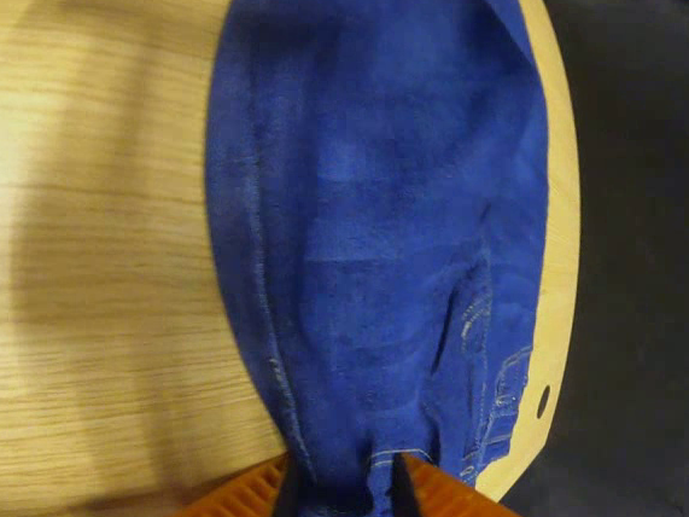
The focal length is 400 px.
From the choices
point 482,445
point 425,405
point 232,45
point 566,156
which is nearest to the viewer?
point 232,45

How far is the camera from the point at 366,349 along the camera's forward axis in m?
0.144

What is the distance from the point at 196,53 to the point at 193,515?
0.507 feet

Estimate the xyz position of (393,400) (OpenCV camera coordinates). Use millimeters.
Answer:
(22, 68, 154)

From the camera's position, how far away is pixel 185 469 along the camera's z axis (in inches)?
3.90

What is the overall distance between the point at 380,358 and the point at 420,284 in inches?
1.58

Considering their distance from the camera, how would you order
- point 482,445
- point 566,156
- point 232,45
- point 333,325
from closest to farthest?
point 232,45 → point 333,325 → point 482,445 → point 566,156

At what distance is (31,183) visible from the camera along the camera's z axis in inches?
2.72

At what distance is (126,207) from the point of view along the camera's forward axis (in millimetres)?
89

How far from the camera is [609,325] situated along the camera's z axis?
1.597 feet

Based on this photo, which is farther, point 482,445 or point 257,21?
point 482,445

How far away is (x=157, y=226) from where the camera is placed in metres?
0.095

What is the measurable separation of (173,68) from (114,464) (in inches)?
5.21

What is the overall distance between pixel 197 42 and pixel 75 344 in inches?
4.14

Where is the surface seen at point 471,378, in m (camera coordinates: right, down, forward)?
(0.074, 0.078, 0.205)

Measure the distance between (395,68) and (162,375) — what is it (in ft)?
0.520

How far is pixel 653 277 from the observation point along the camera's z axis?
1.441 ft

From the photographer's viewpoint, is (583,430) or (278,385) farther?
(583,430)

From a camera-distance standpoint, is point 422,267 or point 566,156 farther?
point 566,156

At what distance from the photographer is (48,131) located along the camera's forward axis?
0.231 ft

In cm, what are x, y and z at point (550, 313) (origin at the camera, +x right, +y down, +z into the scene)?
(24.0, 6.7, 39.9)

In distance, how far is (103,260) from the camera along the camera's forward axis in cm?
8.5

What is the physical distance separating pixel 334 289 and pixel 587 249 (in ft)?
1.833
